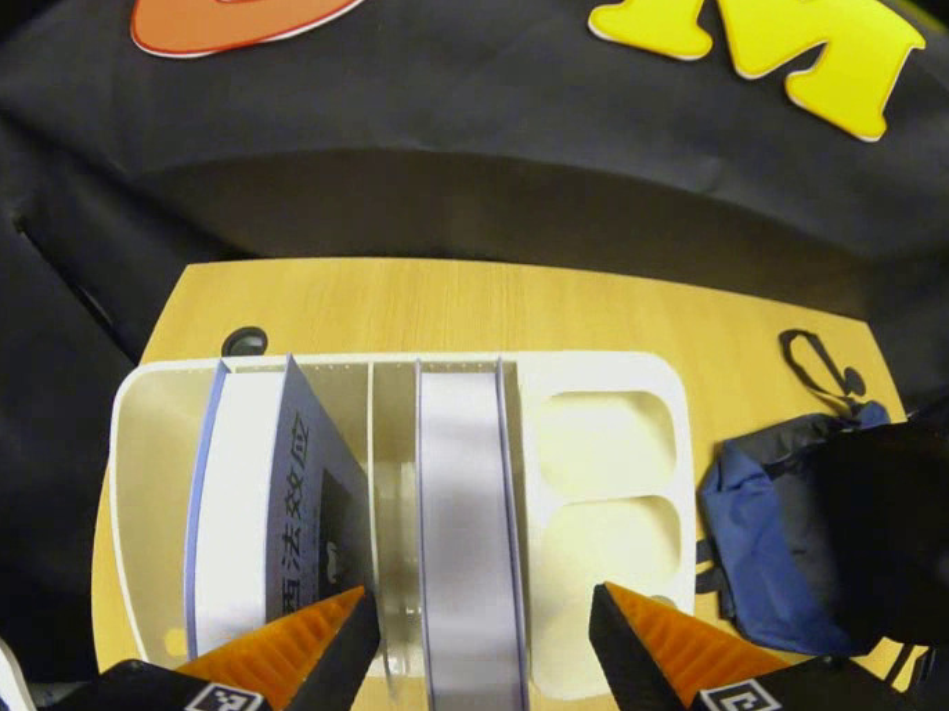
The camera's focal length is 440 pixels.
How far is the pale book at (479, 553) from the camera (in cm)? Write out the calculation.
Actual size ≈ 3.5 cm
Endpoints: (419, 556), (520, 551)
Apparent size = √((520 − 419)² + (556 − 551)²) = 101 px
Distance from the camera = focal length × actual size / apparent size = 440 × 3.5 / 101 = 15.2 cm
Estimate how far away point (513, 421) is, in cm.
22.8
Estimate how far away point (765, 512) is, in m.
0.38
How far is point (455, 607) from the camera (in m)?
0.13
